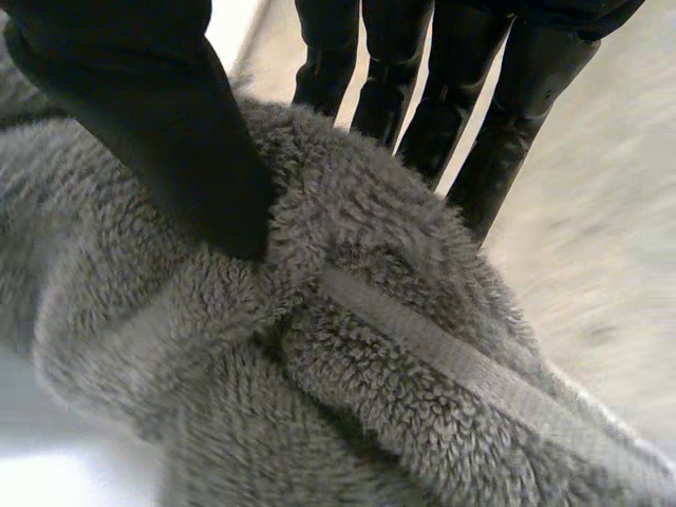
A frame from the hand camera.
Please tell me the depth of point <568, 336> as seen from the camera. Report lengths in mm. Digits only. 506
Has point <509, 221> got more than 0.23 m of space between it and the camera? yep
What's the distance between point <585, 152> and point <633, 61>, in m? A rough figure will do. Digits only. 0.11
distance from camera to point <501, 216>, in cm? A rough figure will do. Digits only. 55
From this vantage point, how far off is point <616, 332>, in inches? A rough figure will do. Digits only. 19
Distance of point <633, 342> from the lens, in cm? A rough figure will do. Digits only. 47
